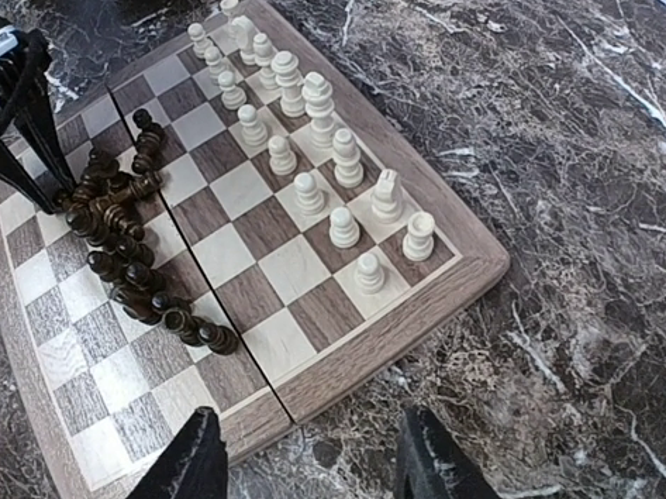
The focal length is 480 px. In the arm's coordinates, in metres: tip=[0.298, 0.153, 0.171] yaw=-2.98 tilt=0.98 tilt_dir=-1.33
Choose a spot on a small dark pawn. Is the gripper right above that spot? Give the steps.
Small dark pawn: at (148, 281)
Spot straight below the gripper: (348, 435)
Gap right in the image ≈ -0.106 m
Gap up in the image ≈ 0.079 m
Image right, in the arm's axes = (cos(yaw), sin(yaw)) = (cos(-2.98), sin(-2.98)) = (-0.987, -0.161)
Image up, in the arm's axes = (-sin(yaw), cos(yaw)) = (0.161, -0.987)
Move = gap right × image right + gap up × image up = -0.106 × (-0.987, -0.161) + 0.079 × (0.161, -0.987) = (0.117, -0.061) m
Target = tip + move = (0.298, 0.153) + (0.117, -0.061) = (0.415, 0.092) m
Length of the move = √(0.117² + (-0.061)²) = 0.132 m
Lined up (within 0.02 m)? 0.132 ≥ 0.02, so no
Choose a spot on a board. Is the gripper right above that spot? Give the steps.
Board: at (114, 384)
Spot straight below the gripper: (348, 435)
Gap right in the image ≈ -0.127 m
Gap up in the image ≈ 0.022 m
Image right, in the arm's axes = (cos(yaw), sin(yaw)) = (cos(-2.98), sin(-2.98)) = (-0.987, -0.161)
Image up, in the arm's axes = (-sin(yaw), cos(yaw)) = (0.161, -0.987)
Move = gap right × image right + gap up × image up = -0.127 × (-0.987, -0.161) + 0.022 × (0.161, -0.987) = (0.129, -0.001) m
Target = tip + move = (0.298, 0.153) + (0.129, -0.001) = (0.427, 0.152) m
Length of the move = √(0.129² + (-0.001)²) = 0.129 m
Lined up (within 0.02 m)? 0.129 ≥ 0.02, so no
